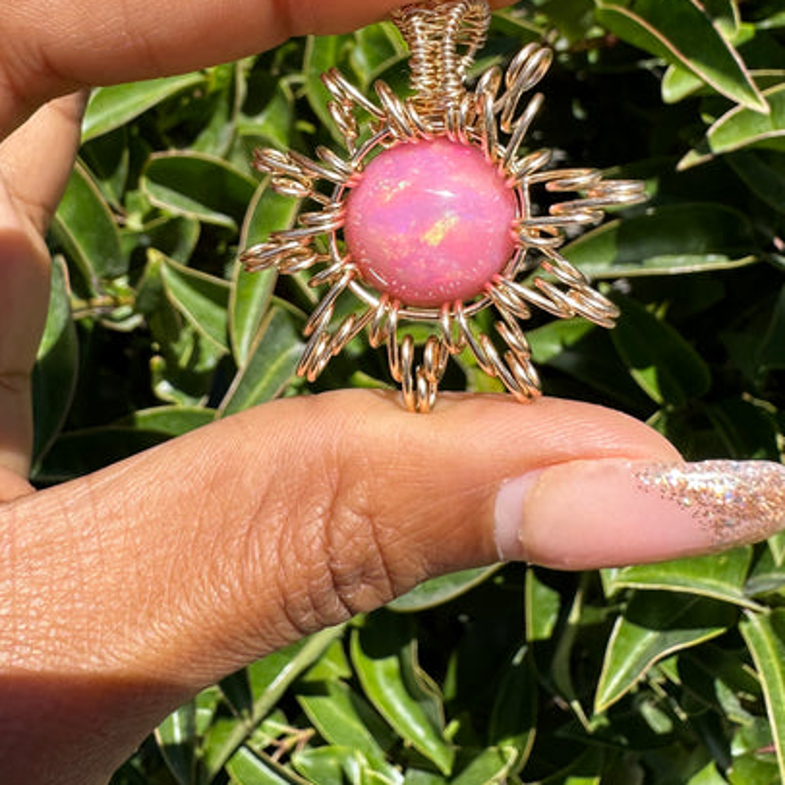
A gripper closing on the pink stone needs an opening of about 0.7 inches.
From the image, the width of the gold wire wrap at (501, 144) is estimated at 1.6 inches.
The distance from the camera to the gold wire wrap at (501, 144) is 7.4 inches.
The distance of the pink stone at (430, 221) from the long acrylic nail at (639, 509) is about 1.4 inches.
